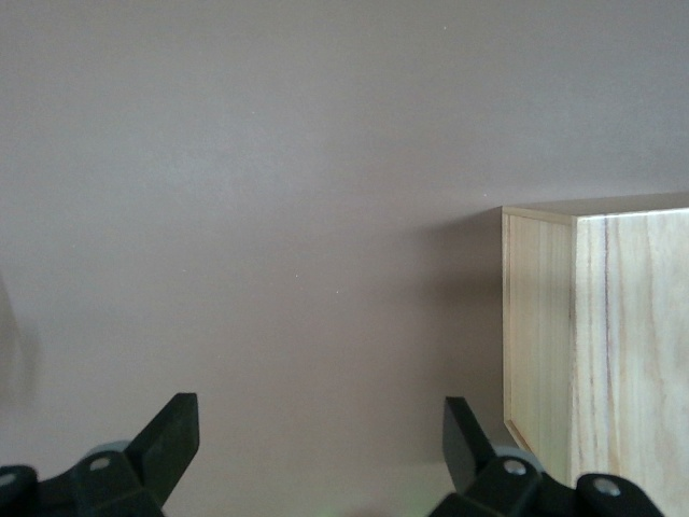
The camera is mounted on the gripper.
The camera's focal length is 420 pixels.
the point at (176, 431) compared to the cabinet at (602, 345), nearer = point at (176, 431)
estimated depth of the point at (104, 250) (cm) = 63
the point at (11, 346) depth from viewpoint (cm) = 66
the point at (397, 58) depth from viewpoint (cm) = 57
camera depth of the point at (389, 344) (cm) = 65
range to the point at (150, 242) (cm) = 63
range the point at (150, 242) to the cabinet at (602, 345) (cm) = 61
measured depth of the point at (325, 266) (cm) = 63
